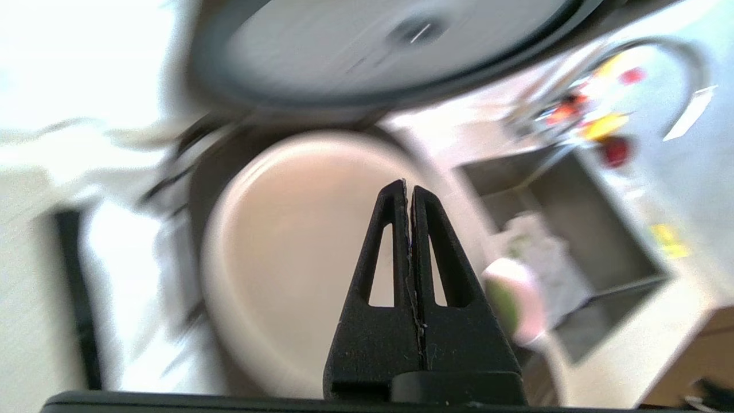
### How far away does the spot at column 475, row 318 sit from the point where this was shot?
83 millimeters

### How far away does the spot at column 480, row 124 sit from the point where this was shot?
867 millimeters

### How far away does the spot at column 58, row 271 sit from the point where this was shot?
379 millimeters

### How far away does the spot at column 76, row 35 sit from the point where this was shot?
326 millimeters

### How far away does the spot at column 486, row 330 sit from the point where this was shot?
80 millimeters

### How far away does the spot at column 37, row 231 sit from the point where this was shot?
392 millimeters

